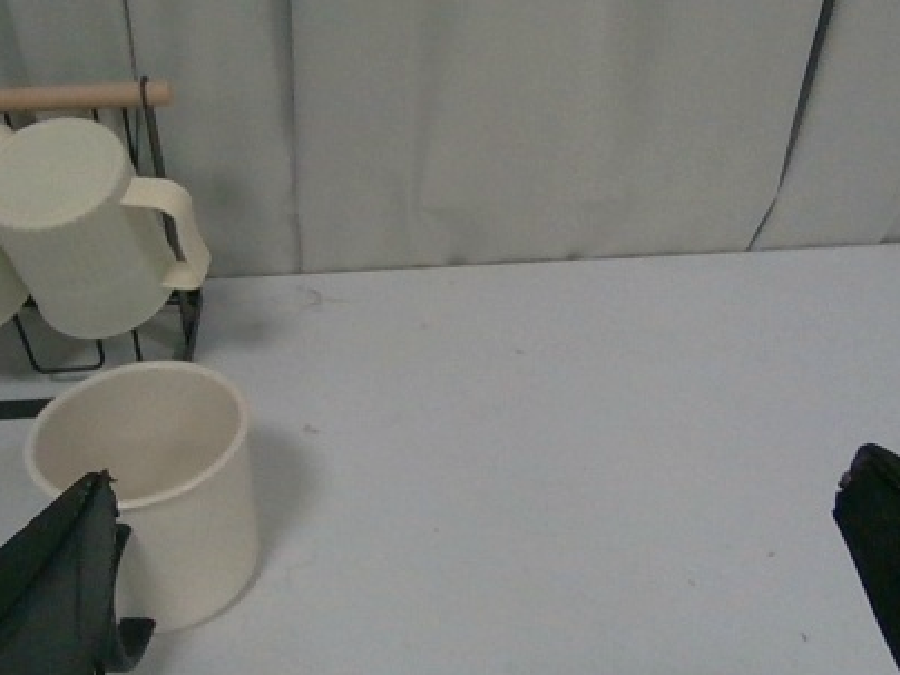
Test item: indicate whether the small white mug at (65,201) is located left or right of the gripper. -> With the gripper as reference, the small white mug at (65,201) sits to the left.
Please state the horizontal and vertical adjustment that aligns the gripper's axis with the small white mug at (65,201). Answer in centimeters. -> To center the small white mug at (65,201) on the tool axis, the gripper moves 15.4 cm to the left and 11.0 cm down.
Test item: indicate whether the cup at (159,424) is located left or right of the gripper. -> With the gripper as reference, the cup at (159,424) sits to the left.
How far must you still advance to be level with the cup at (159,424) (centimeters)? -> Along the gripper's pointing direction, the cup at (159,424) lies ahead of the fingertips by 26.4 cm.
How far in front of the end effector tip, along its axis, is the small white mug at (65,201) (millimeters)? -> The approach-axis offset between the TCP and the small white mug at (65,201) is 307 mm.
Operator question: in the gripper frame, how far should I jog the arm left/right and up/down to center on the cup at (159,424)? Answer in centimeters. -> In gripper coordinates, pointing the fingers straight at the cup at (159,424) calls for a shift of 11.3 cm to the left and 21.0 cm down.
